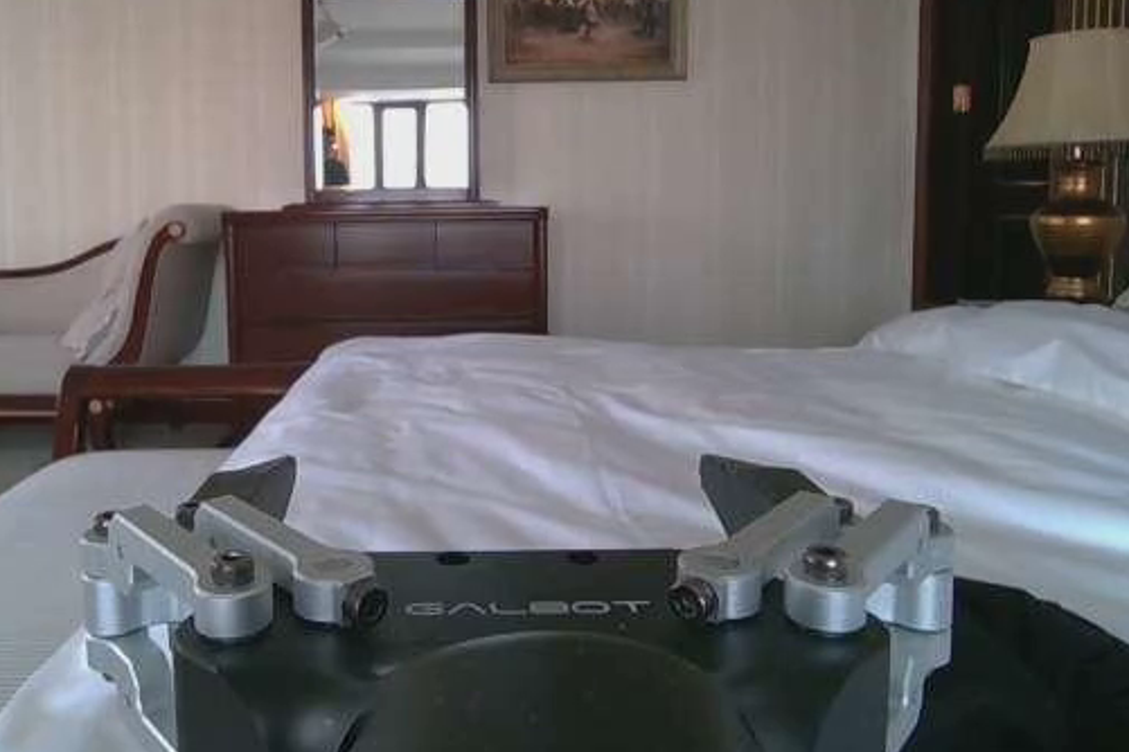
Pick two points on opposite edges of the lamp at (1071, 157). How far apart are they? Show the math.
Real size ≈ 57.9 cm
Edges: (1038, 243), (1122, 29)
Size in the image = sqrt((1122 - 1038)^2 + (243 - 29)^2) = 230 px
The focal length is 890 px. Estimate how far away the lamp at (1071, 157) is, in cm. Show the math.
Distance = focal length * real size / size in the image = 890 * 57.9 / 230 = 224.0 cm
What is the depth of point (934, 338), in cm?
159.3
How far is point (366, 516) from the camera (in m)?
0.758
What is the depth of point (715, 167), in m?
3.654
